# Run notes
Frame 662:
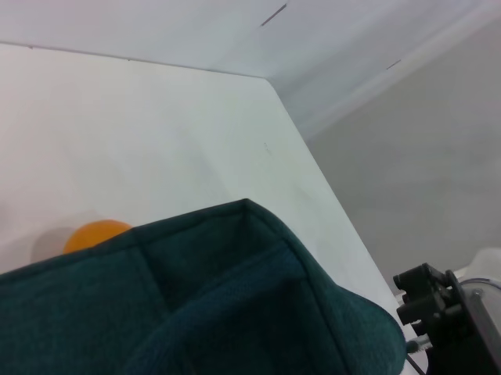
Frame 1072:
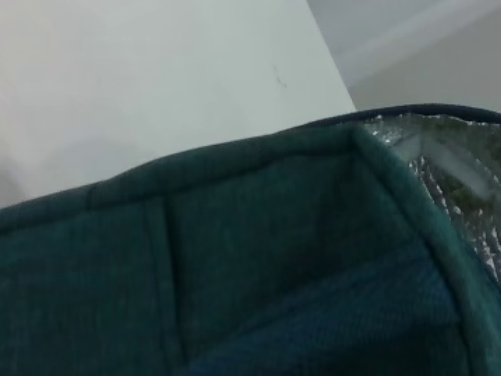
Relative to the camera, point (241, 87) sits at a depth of 24.3in.
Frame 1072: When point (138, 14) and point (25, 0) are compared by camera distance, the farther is point (138, 14).
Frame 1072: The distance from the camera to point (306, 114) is 27.9in.
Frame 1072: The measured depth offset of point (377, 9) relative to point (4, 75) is 27.8in.
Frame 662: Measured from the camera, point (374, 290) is 32.1in away.
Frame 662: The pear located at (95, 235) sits 13.4in from the camera.
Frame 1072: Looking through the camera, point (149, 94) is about 19.8in away.
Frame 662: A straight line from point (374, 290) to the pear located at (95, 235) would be 23.3in long.
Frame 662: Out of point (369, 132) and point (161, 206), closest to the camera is point (161, 206).
